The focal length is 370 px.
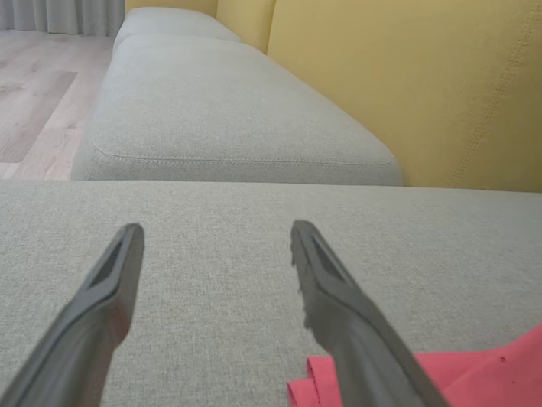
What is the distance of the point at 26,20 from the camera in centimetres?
294.2

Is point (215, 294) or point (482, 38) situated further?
point (482, 38)

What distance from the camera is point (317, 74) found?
3.623 ft

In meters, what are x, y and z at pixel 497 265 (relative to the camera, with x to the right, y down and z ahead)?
(0.194, 0.054, 0.350)

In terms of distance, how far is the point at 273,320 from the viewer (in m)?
0.245

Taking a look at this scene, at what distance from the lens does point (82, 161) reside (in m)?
0.539

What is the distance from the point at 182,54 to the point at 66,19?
9.261 ft

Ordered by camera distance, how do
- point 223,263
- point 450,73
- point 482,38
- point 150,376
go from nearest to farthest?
point 150,376 < point 223,263 < point 482,38 < point 450,73

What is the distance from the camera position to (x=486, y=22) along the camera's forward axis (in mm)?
606

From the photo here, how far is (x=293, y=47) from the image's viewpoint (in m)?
1.280

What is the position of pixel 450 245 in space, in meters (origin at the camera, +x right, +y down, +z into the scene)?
(0.162, 0.039, 0.366)

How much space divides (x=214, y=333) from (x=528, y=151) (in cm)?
63.6

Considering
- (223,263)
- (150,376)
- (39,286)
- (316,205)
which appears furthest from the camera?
(316,205)

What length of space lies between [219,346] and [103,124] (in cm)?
48.8

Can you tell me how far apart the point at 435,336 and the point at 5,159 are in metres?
1.270

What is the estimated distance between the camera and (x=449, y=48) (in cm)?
66.5

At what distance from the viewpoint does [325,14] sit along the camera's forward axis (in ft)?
3.528

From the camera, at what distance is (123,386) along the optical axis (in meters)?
0.188

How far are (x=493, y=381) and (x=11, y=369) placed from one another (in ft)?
0.833

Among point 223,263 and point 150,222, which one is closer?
point 223,263

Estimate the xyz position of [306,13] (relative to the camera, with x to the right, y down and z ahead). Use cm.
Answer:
(11.1, -59.7, 119.1)

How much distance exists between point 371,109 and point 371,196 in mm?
460

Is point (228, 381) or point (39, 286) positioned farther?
point (39, 286)
